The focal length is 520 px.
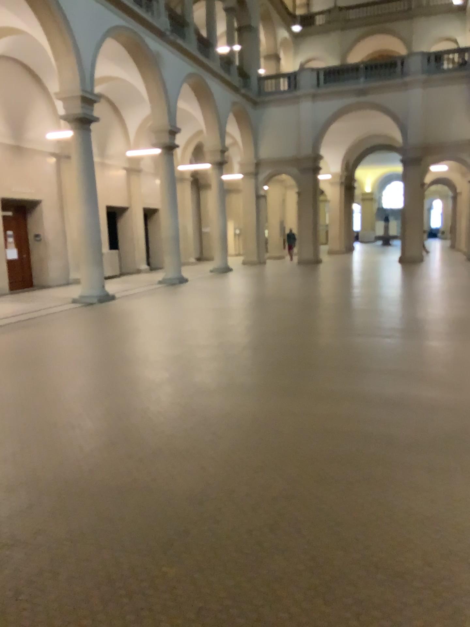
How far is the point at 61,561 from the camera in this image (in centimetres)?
246

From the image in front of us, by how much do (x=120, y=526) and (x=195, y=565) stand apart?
1.77 ft

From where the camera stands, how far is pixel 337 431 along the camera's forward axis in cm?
393

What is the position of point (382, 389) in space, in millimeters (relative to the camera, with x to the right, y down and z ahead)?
(1380, 772, 4820)

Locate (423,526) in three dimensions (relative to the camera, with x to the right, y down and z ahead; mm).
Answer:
(973, 1129, 2652)

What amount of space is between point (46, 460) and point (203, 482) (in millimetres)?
1167

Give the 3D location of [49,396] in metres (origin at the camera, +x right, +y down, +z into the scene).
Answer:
(-1.73, 0.84, 4.82)

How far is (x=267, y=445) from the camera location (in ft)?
12.1

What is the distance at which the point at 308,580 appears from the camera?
2283 millimetres

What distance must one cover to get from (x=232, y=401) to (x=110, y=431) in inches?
44.2

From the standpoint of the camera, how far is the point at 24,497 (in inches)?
121

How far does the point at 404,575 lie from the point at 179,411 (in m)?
2.46

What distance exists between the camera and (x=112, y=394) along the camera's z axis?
4859 millimetres

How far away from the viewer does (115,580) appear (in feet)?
7.62

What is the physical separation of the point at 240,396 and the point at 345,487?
179 cm

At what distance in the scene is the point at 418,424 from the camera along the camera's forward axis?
3992 millimetres

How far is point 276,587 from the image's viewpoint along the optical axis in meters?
2.25
